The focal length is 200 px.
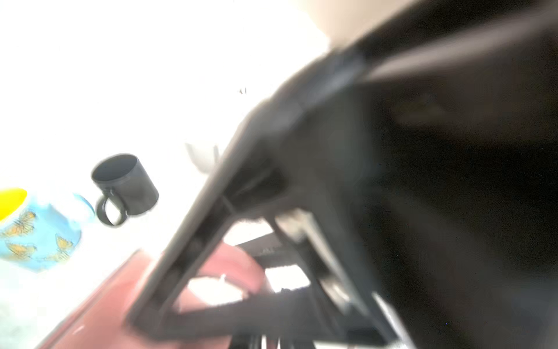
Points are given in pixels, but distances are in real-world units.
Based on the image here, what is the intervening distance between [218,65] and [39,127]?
1.626 feet

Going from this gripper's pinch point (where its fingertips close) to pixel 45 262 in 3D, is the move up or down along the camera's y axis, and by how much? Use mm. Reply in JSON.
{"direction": "down", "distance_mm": 69}

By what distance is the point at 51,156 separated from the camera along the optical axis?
41.4 centimetres

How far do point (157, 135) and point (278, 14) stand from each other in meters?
0.501

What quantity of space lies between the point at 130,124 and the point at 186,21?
1.003 ft

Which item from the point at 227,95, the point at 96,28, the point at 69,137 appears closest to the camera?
the point at 96,28

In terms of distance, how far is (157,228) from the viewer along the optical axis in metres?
0.387

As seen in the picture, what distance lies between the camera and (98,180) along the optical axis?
0.355 m

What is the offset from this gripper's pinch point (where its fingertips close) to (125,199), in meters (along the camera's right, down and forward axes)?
(-0.273, -0.028, 0.275)

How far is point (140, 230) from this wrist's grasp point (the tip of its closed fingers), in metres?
0.392

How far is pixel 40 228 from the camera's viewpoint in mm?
301

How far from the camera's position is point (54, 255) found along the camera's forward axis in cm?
32.9

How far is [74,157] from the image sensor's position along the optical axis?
0.447m

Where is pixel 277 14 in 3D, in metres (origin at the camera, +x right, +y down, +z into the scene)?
(0.023, -0.482, 0.586)

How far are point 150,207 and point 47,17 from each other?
354mm

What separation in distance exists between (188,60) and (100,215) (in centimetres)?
47.2

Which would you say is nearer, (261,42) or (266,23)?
(266,23)

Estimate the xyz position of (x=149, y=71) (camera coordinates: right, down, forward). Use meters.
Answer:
(-0.314, -0.280, 0.509)

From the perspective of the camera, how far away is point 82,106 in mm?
426

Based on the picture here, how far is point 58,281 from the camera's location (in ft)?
1.073

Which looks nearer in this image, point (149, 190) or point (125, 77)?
point (149, 190)

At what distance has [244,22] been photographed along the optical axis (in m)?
0.651

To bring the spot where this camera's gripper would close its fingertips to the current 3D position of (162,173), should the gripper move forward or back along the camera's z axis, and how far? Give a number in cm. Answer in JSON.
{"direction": "forward", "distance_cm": 39.2}

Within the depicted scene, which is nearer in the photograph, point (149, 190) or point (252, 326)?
point (252, 326)

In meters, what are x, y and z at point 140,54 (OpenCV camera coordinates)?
(-0.316, -0.303, 0.477)

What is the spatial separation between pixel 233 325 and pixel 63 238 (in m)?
0.441

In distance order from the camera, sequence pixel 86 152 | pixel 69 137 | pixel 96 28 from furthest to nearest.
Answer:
pixel 86 152 → pixel 69 137 → pixel 96 28
